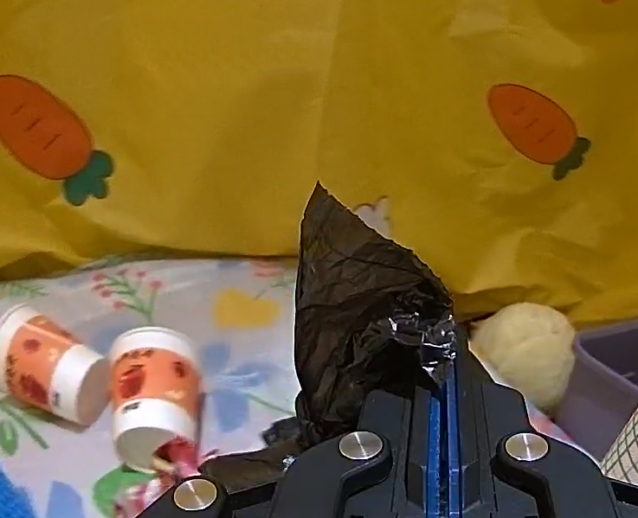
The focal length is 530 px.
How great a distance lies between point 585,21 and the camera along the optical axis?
1.708ft

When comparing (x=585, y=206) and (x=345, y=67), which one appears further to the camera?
(x=585, y=206)

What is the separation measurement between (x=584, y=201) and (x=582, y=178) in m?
0.034

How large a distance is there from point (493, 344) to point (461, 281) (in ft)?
0.368

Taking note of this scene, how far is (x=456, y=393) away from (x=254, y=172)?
0.408 metres

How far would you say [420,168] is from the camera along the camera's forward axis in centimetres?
56.0

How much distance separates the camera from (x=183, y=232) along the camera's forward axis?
529mm

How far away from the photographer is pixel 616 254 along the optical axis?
65.1cm

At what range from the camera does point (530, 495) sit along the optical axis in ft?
0.234

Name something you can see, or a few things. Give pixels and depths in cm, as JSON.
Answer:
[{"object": "crinkled black bag", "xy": [364, 322], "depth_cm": 11.3}]

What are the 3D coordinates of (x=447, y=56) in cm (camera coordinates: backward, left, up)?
(-54.0, -13.7, 22.4)

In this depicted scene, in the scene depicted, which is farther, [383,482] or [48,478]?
[48,478]

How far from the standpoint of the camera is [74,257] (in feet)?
1.730

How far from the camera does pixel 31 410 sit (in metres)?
0.350

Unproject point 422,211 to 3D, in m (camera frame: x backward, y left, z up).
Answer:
(-0.574, -0.115, 0.053)

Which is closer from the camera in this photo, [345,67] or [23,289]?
[345,67]

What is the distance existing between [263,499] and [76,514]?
27.8 centimetres

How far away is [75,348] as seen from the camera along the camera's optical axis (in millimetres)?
346
